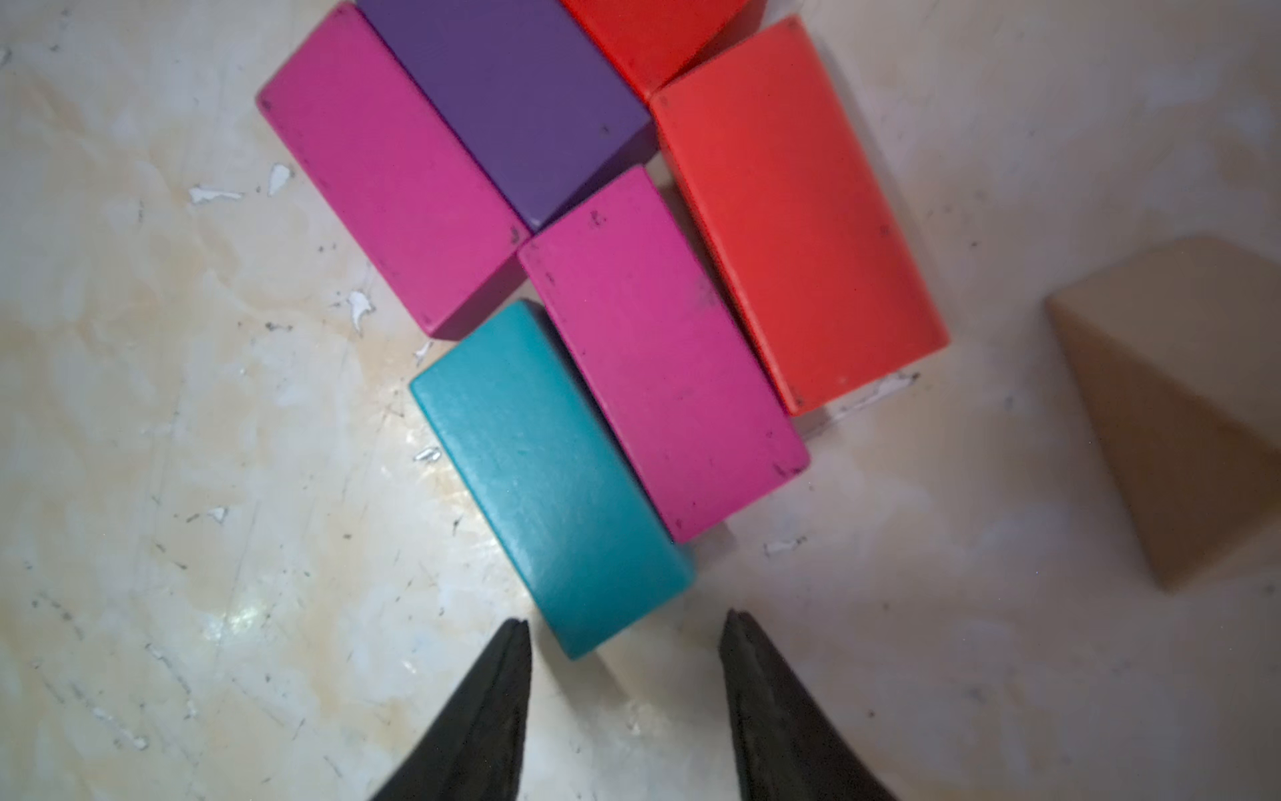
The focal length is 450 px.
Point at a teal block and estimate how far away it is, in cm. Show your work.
Position in the image: (548, 471)
Opposite edges: (467, 337), (637, 619)
Span in the image = √((637 − 467)² + (619 − 337)²) = 329 px
Actual span ≈ 6.0 cm
Distance = focal length × actual span / span in the image = 450 × 6.0 / 329 = 8.2 cm
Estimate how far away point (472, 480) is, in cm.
8.7
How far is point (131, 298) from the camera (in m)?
0.115
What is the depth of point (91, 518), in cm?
11.9
